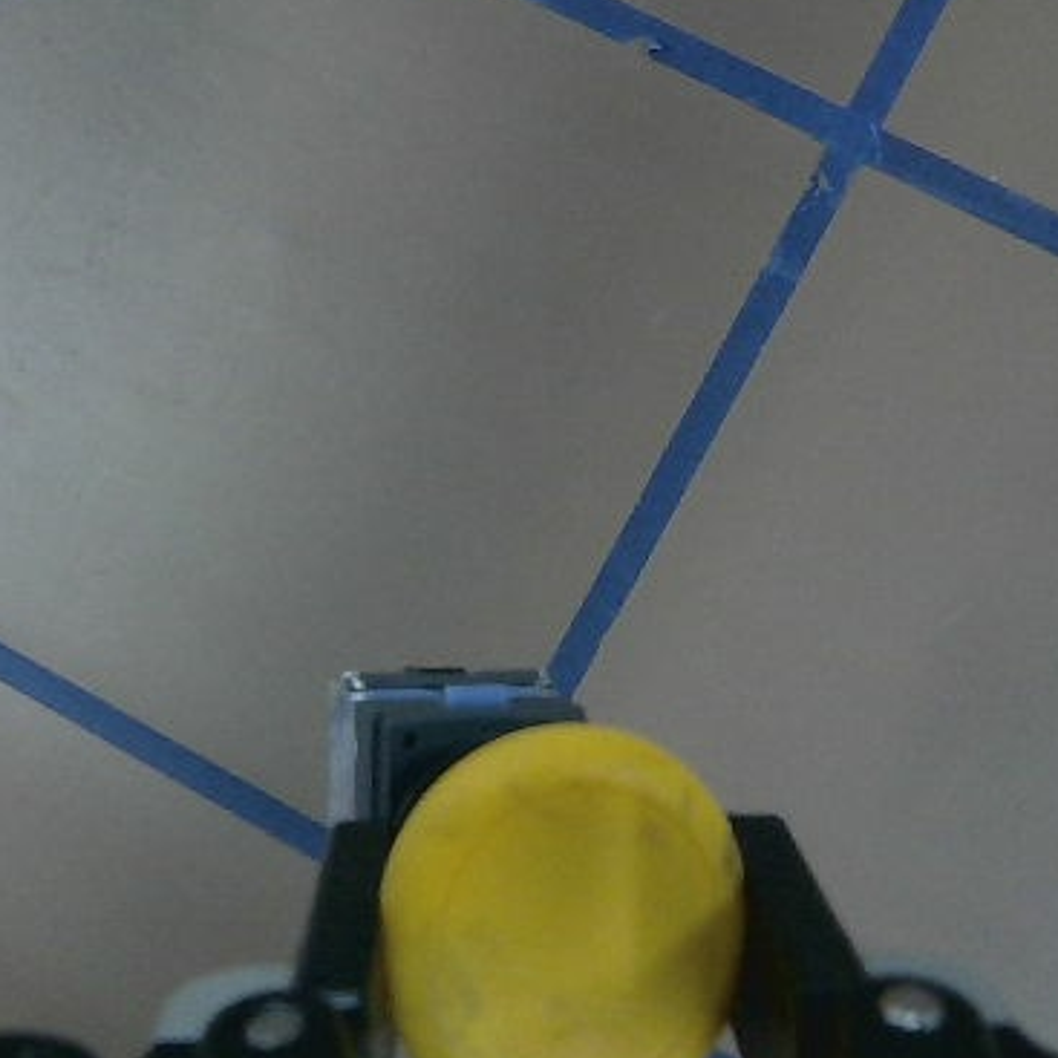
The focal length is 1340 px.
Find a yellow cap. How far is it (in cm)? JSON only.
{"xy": [560, 909], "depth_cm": 14.0}
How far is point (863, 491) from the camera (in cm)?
35.5
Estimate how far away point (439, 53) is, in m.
0.366
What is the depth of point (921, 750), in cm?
35.7
